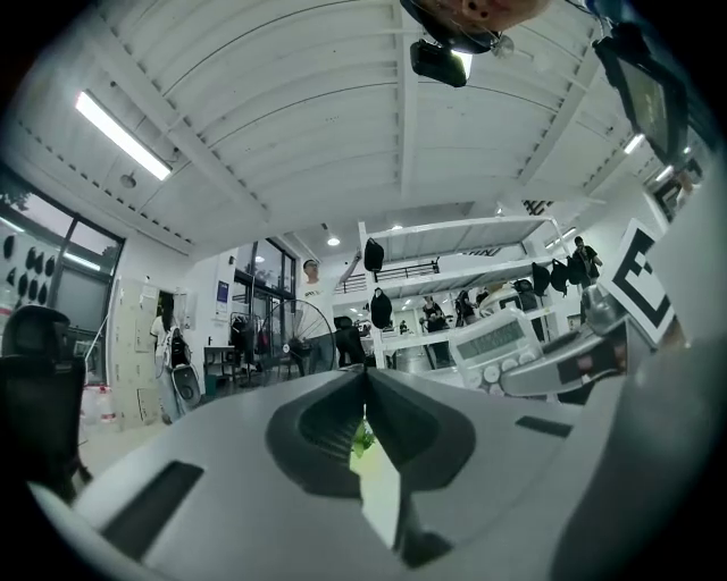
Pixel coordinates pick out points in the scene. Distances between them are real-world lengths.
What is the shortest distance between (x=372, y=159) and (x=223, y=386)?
4.284m

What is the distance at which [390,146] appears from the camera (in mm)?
1498

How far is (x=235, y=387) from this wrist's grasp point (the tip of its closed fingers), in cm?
372.3

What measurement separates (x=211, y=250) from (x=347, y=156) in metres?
2.684

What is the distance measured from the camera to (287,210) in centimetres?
217.1

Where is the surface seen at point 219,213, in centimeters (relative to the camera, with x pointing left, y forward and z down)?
(208.0, 194.6, -108.4)

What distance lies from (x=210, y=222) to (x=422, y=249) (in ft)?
10.031

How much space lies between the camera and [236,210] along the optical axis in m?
1.983

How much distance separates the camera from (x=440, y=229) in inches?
51.10

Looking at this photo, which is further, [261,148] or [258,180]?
[258,180]

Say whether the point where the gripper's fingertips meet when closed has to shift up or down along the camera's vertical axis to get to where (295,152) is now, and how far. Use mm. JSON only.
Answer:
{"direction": "up", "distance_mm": 1454}

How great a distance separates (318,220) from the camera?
86.08 inches

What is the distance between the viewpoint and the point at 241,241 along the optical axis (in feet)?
7.523

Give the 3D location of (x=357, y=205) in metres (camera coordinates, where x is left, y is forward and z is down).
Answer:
(0.073, 2.091, -1.068)

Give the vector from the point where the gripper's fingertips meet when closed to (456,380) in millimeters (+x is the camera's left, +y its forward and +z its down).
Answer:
(-678, 971, 631)

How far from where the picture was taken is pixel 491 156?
1.511 m

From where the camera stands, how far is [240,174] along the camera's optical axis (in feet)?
4.863

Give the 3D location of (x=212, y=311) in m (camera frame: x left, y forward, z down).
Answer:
(3.043, 2.812, 0.477)

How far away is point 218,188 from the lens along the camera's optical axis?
156.3 centimetres

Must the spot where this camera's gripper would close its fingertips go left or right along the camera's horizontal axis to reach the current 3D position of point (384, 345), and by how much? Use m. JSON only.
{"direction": "right", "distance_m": 0.135}

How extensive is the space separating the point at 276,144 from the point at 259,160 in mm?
278

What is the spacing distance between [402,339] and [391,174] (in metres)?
1.904

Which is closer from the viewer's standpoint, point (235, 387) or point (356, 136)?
point (356, 136)

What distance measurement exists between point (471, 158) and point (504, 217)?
41.84 inches

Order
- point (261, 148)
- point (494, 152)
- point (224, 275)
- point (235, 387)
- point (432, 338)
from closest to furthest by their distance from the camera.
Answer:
point (432, 338) → point (261, 148) → point (494, 152) → point (235, 387) → point (224, 275)

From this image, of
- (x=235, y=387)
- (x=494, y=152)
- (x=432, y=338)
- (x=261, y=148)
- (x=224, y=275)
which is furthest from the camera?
(x=224, y=275)
